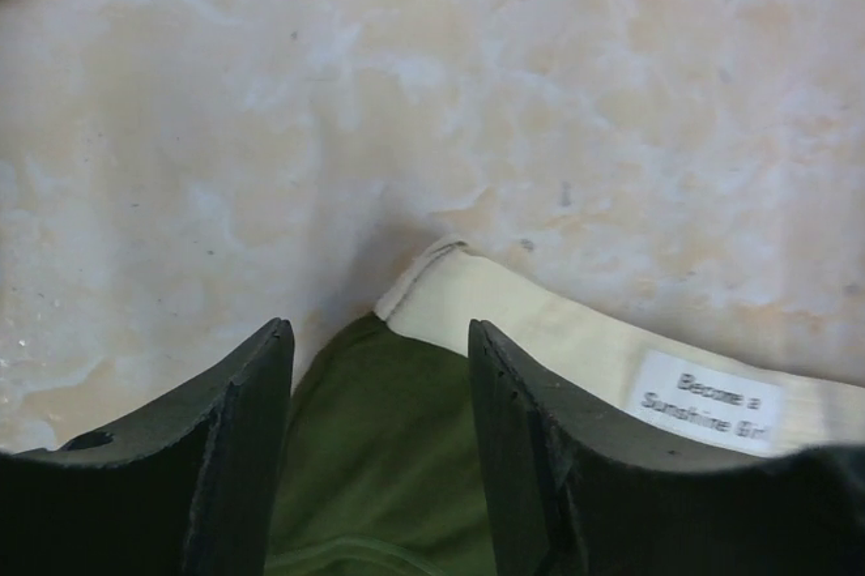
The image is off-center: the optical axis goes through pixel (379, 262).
Operator: Relative to the gripper's fingertips, what are the x, y and z of the white label? Camera axes x right, y down, z forward; units centimeters.
Robot: [12.8, 3.6, 6.9]
